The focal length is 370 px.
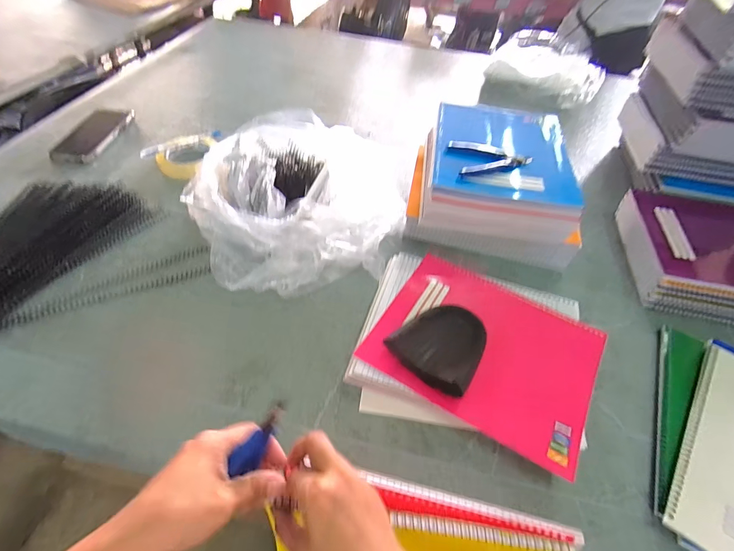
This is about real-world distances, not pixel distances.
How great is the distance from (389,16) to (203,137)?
1433mm

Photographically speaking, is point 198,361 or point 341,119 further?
point 341,119

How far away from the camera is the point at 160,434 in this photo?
0.381 meters

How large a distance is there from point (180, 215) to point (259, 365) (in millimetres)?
313

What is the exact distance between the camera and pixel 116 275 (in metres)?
0.518

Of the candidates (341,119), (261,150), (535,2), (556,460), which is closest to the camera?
(556,460)

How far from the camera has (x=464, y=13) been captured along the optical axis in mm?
2037

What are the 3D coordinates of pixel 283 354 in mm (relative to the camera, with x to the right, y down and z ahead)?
(-100, 96, 451)

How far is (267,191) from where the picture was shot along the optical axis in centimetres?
53.7

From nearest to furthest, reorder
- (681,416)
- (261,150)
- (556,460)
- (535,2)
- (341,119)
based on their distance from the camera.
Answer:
(556,460) < (681,416) < (261,150) < (341,119) < (535,2)

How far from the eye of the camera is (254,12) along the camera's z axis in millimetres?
2119

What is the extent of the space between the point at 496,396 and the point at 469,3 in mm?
2232

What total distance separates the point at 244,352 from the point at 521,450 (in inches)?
12.66

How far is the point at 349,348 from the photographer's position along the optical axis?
464 millimetres

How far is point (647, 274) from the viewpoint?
0.529 metres

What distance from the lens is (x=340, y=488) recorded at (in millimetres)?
266

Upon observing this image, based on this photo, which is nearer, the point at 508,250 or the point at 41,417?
the point at 41,417

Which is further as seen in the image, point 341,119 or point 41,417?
point 341,119

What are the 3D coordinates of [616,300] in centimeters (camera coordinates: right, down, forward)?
(36.6, 3.7, 55.1)

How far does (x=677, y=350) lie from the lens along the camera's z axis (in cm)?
47.8

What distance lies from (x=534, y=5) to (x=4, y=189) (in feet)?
7.260

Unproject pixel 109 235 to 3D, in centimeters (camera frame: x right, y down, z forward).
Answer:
(-38.4, -6.0, 55.9)

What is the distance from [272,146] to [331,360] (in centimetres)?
41.7
